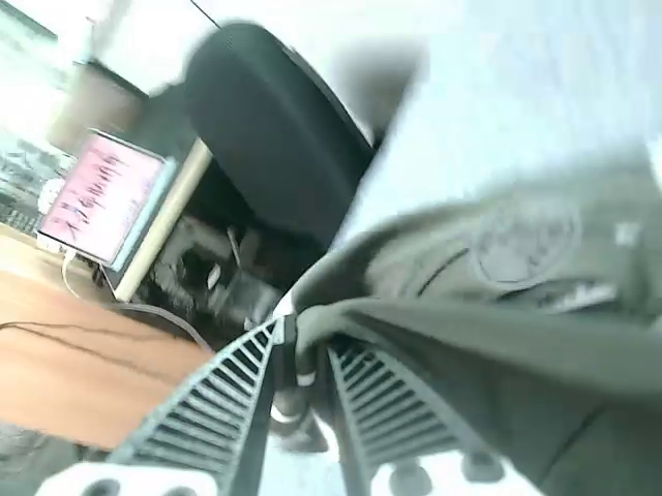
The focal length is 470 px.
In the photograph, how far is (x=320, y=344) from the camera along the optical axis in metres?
0.12

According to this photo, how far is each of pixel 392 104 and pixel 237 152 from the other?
1.405 feet

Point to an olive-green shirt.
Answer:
(495, 300)

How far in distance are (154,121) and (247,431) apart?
59.67 inches

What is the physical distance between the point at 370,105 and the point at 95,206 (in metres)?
0.66

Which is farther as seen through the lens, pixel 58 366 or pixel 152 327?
pixel 152 327

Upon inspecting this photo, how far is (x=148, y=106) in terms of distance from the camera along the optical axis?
65.03 inches

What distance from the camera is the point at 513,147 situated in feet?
1.07

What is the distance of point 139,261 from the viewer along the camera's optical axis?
905 mm

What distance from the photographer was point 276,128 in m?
0.60

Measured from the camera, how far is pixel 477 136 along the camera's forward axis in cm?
35.6

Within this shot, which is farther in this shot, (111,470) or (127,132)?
(127,132)

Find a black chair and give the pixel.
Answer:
[269,134]

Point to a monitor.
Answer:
[101, 195]

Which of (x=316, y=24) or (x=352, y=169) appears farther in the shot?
(x=316, y=24)

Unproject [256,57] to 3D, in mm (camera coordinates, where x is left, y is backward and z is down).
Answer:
(87, -554, -227)

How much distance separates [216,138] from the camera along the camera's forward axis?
2.556 ft

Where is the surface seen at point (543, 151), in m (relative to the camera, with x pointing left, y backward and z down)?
(-0.139, -0.305, -0.063)

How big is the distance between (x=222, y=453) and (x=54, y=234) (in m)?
1.11

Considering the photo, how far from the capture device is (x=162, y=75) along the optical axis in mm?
1606
